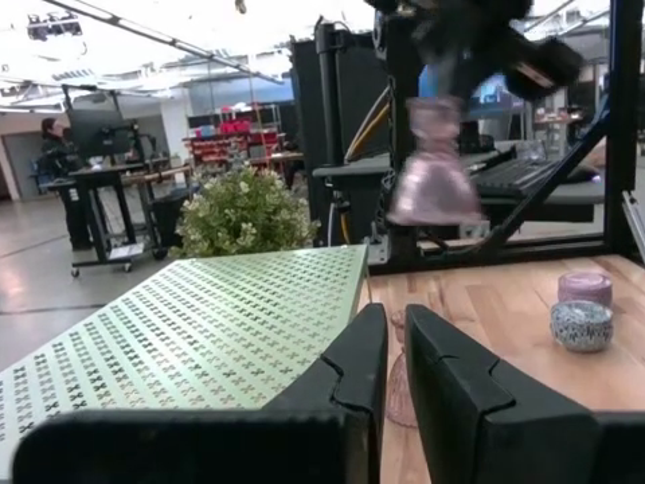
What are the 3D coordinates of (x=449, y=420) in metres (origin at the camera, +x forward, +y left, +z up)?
(0.070, -0.021, -0.029)

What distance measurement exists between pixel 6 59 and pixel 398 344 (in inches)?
208.52

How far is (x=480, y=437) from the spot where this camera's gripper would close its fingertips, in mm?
51

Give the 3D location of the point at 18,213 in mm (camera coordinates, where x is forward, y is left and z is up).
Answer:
(4898, 3252, 310)

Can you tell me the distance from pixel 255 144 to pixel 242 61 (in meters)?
0.86

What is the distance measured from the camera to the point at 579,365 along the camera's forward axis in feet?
1.38

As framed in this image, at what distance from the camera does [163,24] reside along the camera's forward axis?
14.083ft

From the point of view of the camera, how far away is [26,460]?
0.04m

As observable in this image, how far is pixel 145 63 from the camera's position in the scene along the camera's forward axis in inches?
173.51

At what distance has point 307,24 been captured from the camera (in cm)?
429.0

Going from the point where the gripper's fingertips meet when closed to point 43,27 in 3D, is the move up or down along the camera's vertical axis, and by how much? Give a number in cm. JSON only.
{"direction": "up", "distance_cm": 203.3}

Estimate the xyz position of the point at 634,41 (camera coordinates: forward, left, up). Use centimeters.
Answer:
(60.0, -45.8, 29.5)

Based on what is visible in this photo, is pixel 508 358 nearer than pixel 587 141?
Yes

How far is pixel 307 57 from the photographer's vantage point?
2523 millimetres

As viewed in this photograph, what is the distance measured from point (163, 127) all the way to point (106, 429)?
4855 millimetres

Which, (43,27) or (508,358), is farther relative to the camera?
(43,27)

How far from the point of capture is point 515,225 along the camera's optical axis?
2.284ft

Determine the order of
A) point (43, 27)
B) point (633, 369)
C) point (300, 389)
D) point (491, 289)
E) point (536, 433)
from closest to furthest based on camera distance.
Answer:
1. point (536, 433)
2. point (300, 389)
3. point (633, 369)
4. point (491, 289)
5. point (43, 27)

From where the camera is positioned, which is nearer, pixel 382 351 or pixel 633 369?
pixel 382 351

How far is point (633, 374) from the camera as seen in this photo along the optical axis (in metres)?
0.39

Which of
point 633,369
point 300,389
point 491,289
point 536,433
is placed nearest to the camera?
point 536,433

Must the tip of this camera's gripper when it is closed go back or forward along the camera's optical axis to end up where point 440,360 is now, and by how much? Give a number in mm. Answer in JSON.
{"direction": "back", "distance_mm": 33}

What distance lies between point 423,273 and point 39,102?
204.78 inches

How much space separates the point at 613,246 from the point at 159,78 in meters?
4.65

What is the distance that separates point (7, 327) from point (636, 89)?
3.10 metres

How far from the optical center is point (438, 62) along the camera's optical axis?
0.32m

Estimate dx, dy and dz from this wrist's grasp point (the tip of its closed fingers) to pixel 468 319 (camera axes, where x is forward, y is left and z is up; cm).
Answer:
(43.3, -16.8, -7.8)
